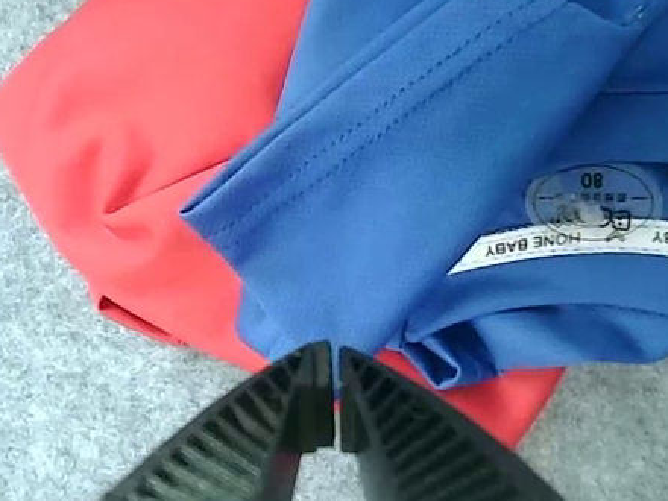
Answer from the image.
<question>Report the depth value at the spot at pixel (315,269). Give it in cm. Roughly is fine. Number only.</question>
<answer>19</answer>
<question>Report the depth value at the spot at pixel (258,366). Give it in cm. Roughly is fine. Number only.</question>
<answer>22</answer>
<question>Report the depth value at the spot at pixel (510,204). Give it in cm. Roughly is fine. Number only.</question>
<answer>19</answer>
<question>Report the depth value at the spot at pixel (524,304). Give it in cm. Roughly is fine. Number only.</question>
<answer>20</answer>
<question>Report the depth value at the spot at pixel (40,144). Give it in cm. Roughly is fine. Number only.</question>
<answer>22</answer>
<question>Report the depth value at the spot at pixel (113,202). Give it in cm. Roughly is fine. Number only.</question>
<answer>22</answer>
